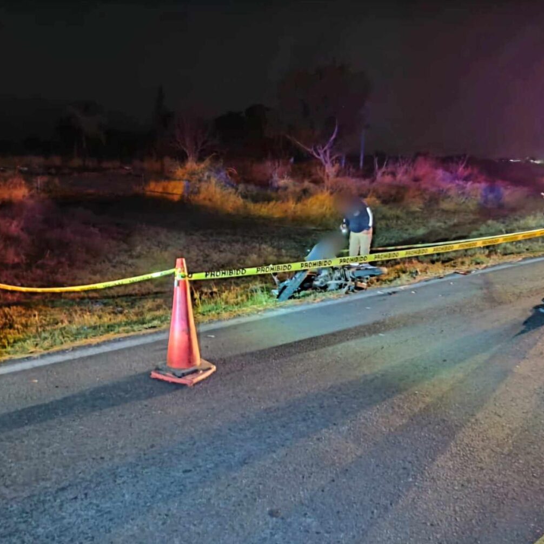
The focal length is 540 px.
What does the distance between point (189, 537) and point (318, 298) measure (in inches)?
196

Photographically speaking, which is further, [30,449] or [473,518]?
[30,449]

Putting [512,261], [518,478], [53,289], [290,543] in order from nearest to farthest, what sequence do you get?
[290,543] < [518,478] < [53,289] < [512,261]

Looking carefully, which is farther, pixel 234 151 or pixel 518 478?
pixel 234 151

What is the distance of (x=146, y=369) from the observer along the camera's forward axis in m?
4.73

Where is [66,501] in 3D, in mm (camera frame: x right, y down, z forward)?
(-1115, 1241, 2923)

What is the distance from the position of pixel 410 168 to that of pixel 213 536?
33.6 meters

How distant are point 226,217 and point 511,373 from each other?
16.5m

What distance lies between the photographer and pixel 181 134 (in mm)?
39257

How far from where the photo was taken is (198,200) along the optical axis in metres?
22.9

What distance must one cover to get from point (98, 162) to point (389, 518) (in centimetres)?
4481

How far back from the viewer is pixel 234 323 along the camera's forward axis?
20.2 ft

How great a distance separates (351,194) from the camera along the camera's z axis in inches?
409

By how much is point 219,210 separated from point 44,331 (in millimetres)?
15609

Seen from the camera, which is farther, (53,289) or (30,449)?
(53,289)

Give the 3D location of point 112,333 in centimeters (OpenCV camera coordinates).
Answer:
(-172, 67, 581)

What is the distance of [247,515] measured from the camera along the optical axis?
111 inches

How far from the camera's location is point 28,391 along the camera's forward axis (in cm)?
424

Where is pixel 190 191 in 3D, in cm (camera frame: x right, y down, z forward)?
(-363, -358, 2401)

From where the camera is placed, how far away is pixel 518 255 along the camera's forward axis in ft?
36.8

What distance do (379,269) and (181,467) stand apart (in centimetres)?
597

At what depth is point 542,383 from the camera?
4630 millimetres

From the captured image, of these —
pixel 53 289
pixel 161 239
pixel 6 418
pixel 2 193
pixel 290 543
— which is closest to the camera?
pixel 290 543
